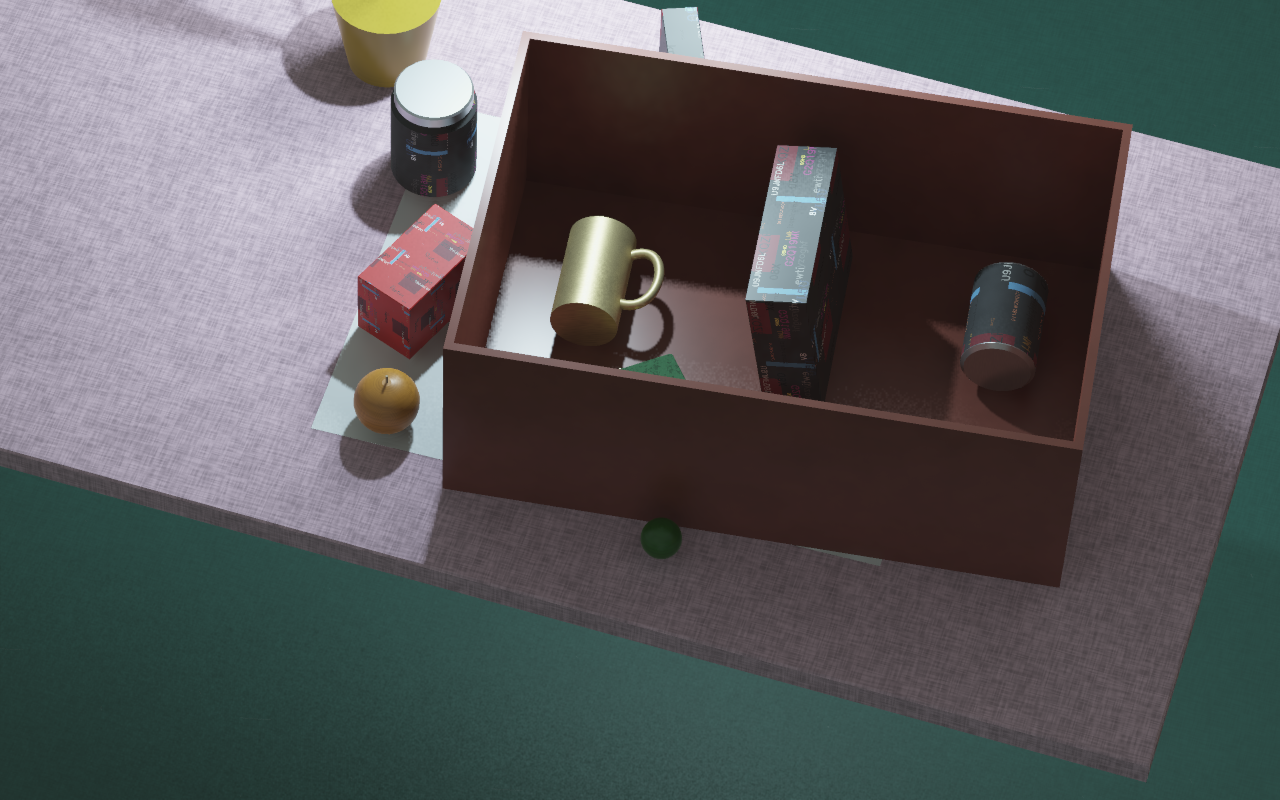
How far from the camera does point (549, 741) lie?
19.395 ft

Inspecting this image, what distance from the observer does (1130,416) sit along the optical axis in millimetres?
5098

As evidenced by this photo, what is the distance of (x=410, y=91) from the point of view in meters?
5.16

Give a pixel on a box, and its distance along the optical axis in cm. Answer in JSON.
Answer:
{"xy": [800, 273], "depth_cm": 497.2}

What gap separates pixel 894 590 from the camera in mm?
4963

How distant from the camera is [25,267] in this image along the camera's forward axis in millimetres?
5165

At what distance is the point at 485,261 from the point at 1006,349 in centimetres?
51.3

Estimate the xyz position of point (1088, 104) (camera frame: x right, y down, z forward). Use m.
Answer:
(0.561, -0.370, 6.514)

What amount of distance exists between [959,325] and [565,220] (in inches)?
16.15

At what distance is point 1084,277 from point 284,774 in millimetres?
1210

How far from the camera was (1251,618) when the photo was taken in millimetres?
6047

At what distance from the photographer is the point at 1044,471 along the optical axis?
15.850 ft

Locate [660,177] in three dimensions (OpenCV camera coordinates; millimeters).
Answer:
(21, -222, 5209)

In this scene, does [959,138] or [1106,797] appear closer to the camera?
[959,138]

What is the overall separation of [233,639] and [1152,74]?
142.2cm

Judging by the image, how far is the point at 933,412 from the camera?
5089 mm

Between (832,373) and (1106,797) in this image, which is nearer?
(832,373)

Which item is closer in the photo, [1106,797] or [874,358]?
[874,358]
